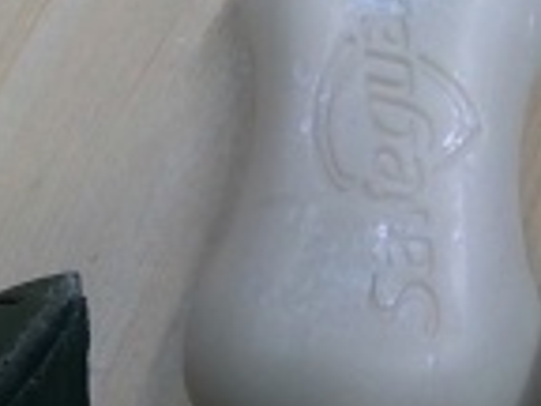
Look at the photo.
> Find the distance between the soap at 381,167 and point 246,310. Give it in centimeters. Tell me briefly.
Around 2.6cm, point to point.
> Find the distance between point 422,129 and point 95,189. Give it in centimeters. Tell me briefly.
Around 6.5cm, point to point.
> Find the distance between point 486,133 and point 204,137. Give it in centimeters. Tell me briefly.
Around 5.6cm, point to point.
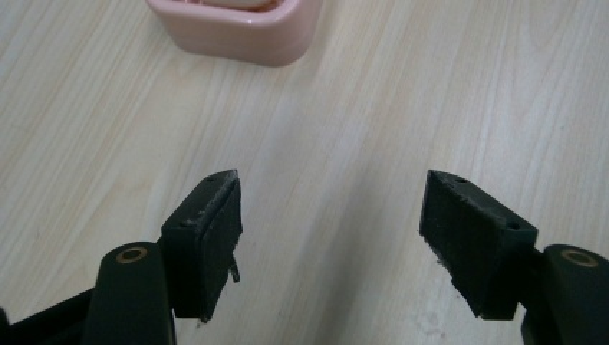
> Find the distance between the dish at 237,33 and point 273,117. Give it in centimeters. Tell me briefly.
Around 4.4cm, point to point.
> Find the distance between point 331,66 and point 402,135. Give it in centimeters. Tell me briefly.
Around 5.4cm, point to point.
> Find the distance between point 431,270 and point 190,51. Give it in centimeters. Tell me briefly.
Around 17.4cm, point to point.
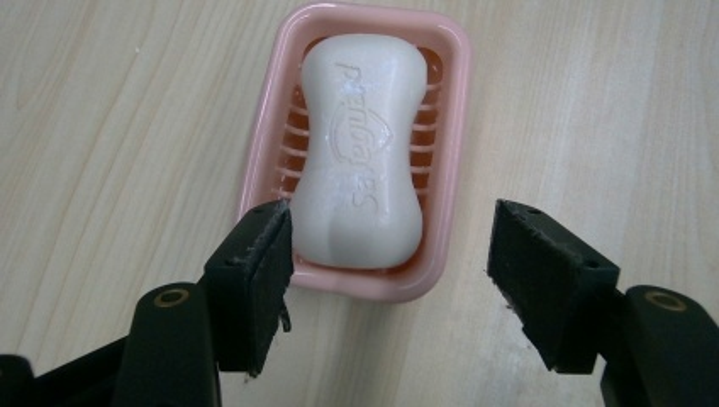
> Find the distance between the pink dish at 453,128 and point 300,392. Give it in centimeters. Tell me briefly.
Around 13.2cm, point to point.
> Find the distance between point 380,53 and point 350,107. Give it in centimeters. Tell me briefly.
Around 2.3cm, point to point.
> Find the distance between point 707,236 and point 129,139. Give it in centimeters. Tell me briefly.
Around 27.8cm, point to point.
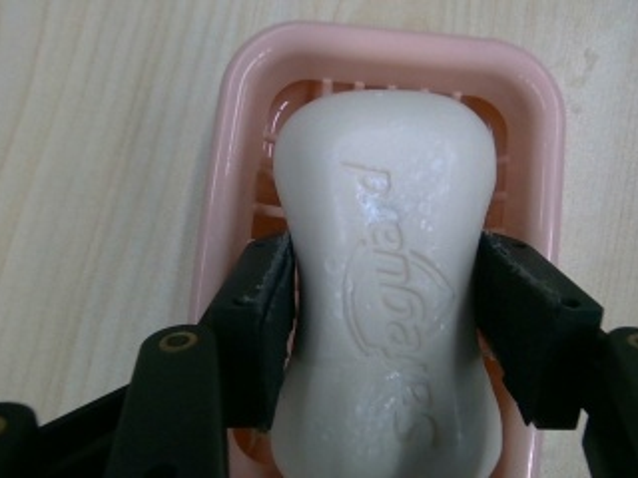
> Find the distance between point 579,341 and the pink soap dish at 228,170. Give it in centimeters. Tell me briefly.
Around 8.1cm, point to point.
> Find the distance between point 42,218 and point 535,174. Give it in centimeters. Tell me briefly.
Around 14.2cm, point to point.
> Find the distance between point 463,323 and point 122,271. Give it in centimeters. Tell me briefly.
Around 10.4cm, point to point.
